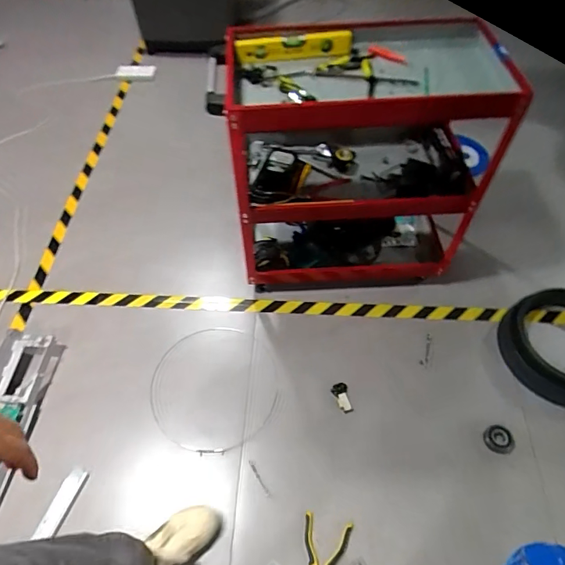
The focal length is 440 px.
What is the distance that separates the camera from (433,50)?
105.8 cm

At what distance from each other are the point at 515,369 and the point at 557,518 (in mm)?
386

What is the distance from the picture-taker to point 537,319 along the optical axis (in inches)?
53.97

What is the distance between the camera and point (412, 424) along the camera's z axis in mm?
1221

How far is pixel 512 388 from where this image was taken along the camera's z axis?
1256 millimetres

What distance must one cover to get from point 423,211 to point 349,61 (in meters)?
0.421

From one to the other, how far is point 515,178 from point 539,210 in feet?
0.535

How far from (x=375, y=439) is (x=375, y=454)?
0.039 m

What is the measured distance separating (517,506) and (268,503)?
2.063ft

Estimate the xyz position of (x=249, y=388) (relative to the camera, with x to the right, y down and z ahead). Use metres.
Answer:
(-0.099, 0.312, 1.296)

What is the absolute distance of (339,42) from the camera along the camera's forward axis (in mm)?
1079

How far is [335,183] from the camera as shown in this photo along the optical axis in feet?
4.090

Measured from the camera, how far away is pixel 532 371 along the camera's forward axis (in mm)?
1274

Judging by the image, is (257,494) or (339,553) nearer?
(339,553)

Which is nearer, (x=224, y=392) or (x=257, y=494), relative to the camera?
(x=257, y=494)

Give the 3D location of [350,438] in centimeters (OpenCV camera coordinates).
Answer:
(18.8, 43.0, 120.8)

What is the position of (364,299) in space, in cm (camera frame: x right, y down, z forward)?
(26.9, 5.6, 144.2)

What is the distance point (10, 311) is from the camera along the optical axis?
1.445 meters

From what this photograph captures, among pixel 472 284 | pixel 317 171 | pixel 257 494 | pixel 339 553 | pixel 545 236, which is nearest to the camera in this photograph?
pixel 339 553

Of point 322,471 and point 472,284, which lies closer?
point 322,471

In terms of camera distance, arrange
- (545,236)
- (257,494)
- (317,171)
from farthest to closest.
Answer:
(545,236) → (317,171) → (257,494)

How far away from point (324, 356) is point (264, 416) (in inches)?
9.81

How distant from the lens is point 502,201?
1.709 meters
